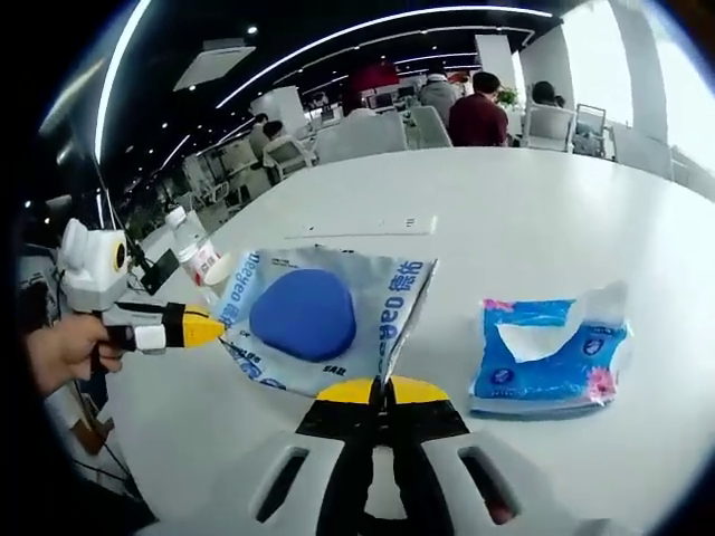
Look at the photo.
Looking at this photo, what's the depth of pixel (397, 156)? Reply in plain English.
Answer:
That's 32.3 inches.
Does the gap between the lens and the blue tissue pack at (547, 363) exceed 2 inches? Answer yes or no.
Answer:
yes
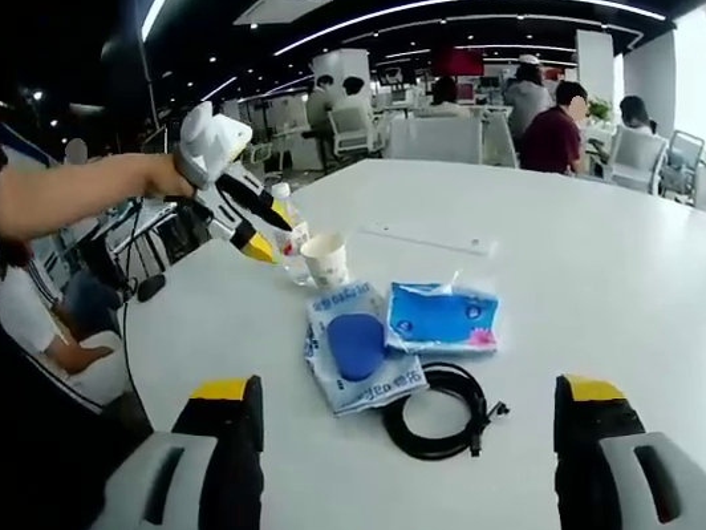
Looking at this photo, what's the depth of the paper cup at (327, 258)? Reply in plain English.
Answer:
That's 16.9 inches.
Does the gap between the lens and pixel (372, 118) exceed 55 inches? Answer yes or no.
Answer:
yes
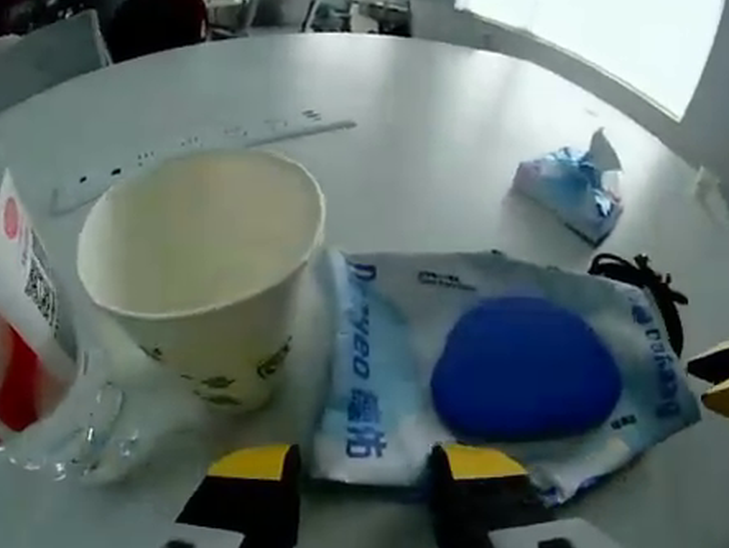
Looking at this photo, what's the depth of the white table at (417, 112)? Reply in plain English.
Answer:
That's 14.5 inches.
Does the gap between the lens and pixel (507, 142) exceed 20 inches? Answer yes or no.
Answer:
no
